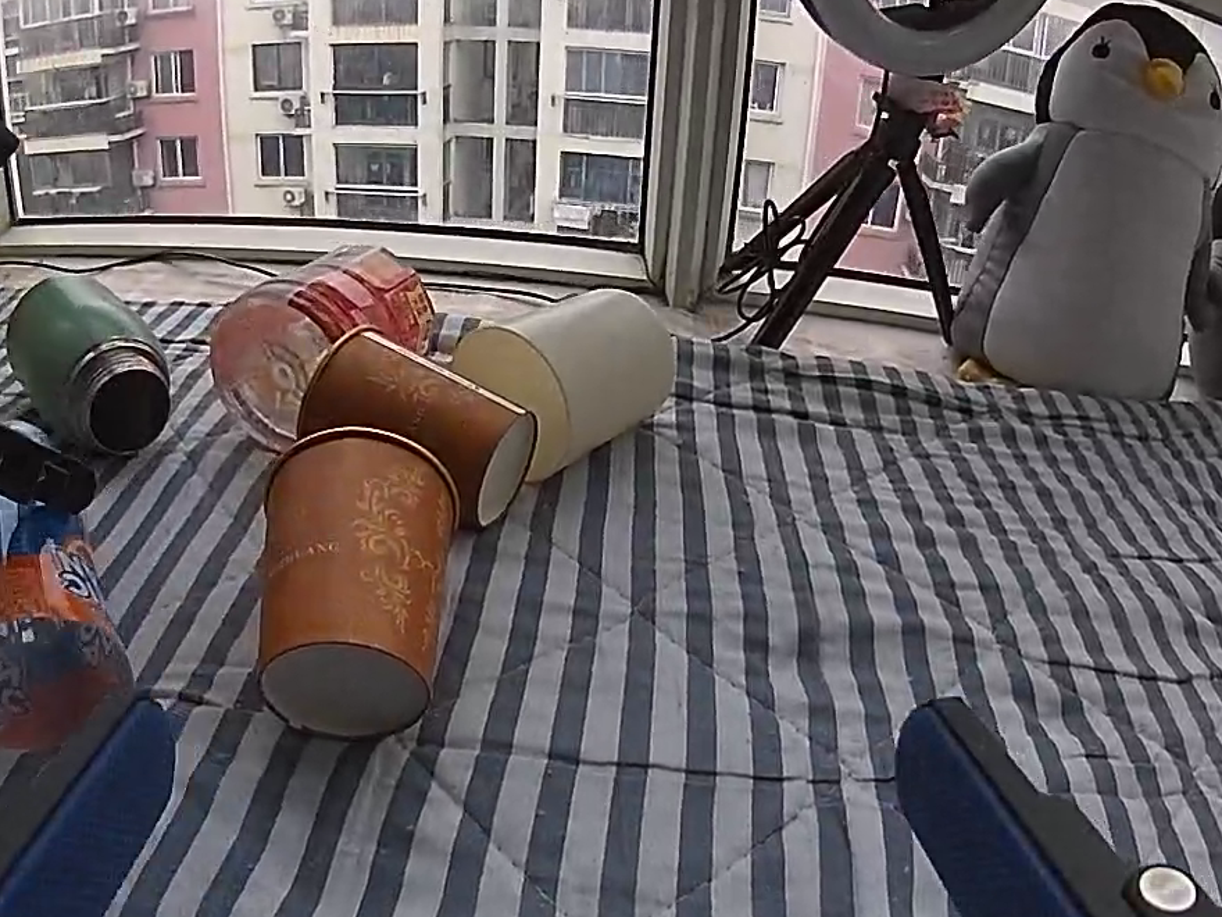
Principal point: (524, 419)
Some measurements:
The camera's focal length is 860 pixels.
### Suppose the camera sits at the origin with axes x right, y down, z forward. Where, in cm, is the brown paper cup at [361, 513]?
(-5.4, 2.0, 27.2)

